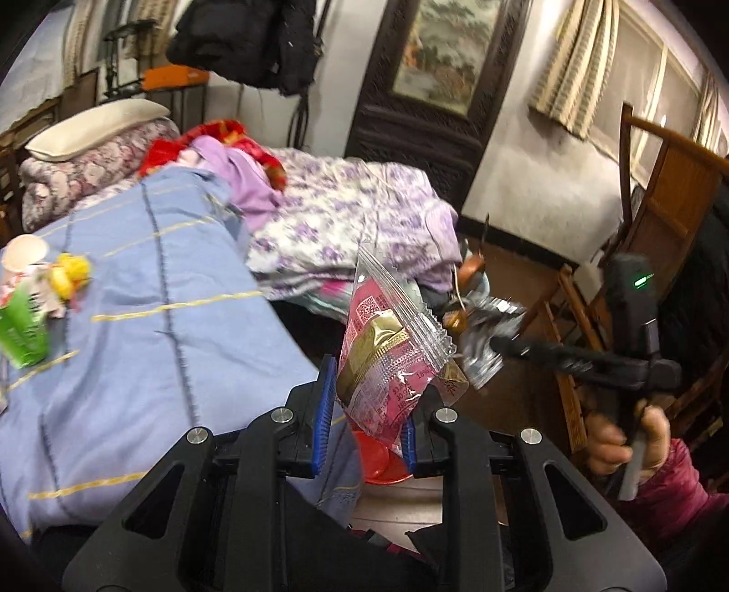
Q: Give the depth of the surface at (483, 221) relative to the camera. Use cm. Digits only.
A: 154.5
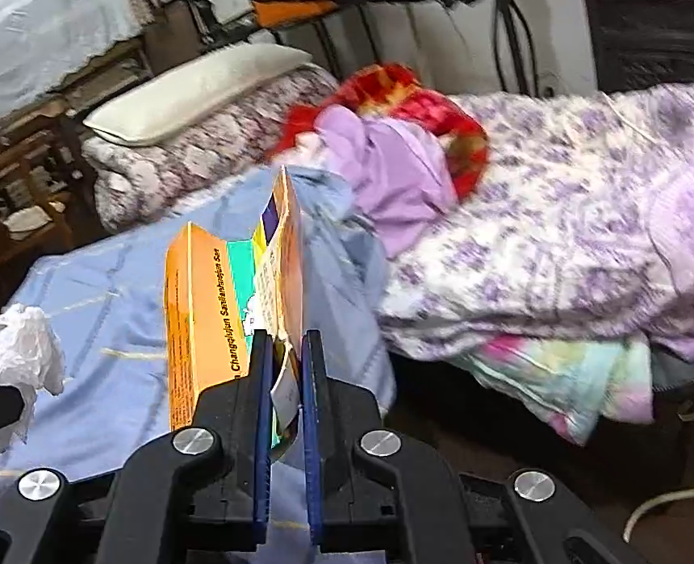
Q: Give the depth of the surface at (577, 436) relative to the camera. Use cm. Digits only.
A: 55.6
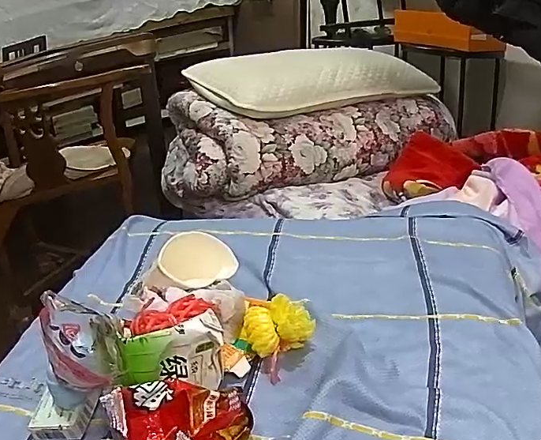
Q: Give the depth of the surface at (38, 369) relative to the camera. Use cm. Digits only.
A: 40.0
